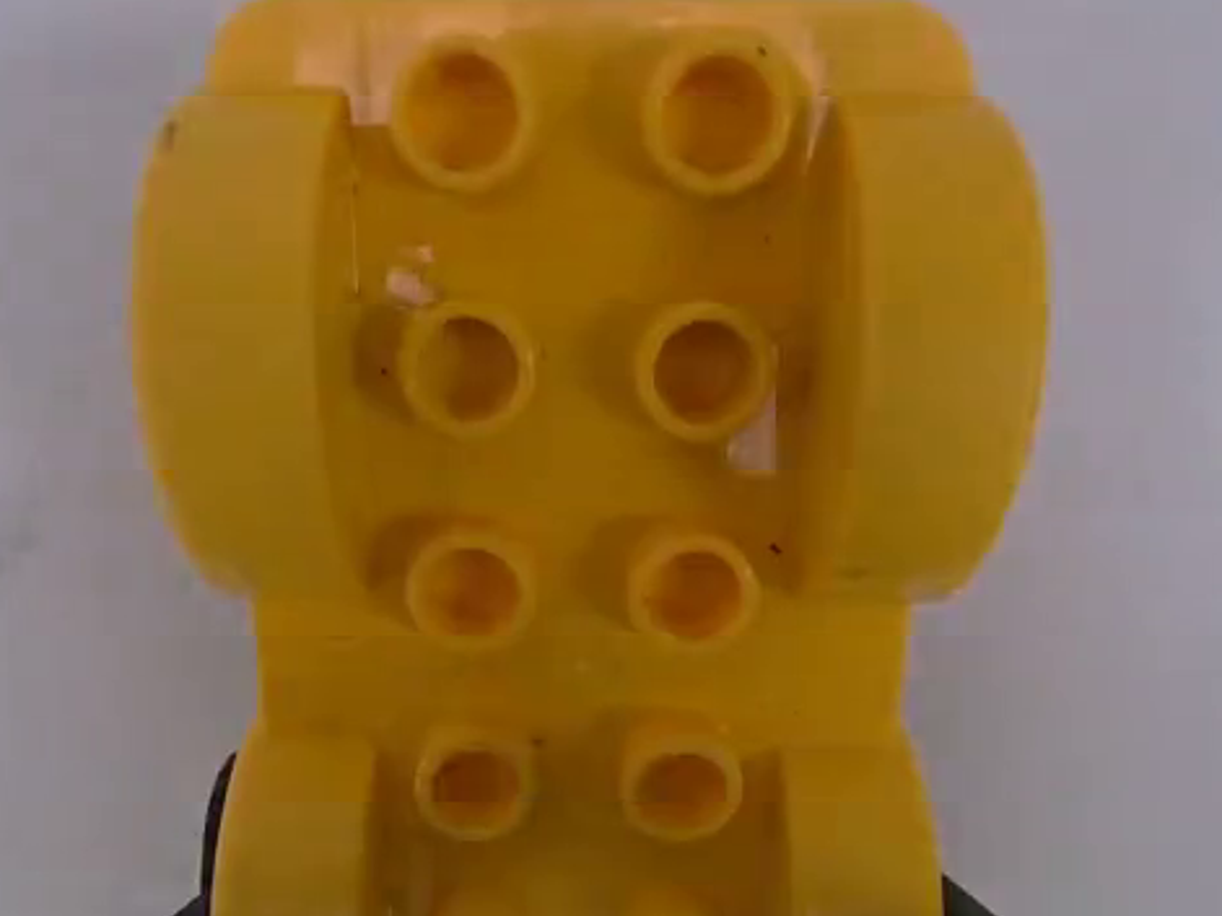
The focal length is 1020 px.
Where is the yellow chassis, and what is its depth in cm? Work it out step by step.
Location: (579, 670)
Edge pixels: (203, 570), (974, 570)
Size in pixels = 974 - 203 = 771 px
True size ~ 5.5 cm
Distance = focal length * true size / size in pixels = 1020 * 5.5 / 771 = 7.3 cm
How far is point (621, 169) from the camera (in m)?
0.070
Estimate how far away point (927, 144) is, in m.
0.064
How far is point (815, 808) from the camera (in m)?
0.077
